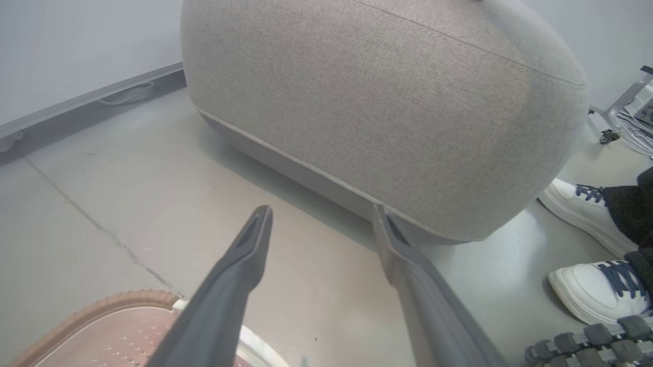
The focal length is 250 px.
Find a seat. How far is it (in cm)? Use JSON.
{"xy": [382, 101], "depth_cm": 27.0}
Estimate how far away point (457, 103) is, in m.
0.239
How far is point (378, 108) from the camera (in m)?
0.276
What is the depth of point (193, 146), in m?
0.528
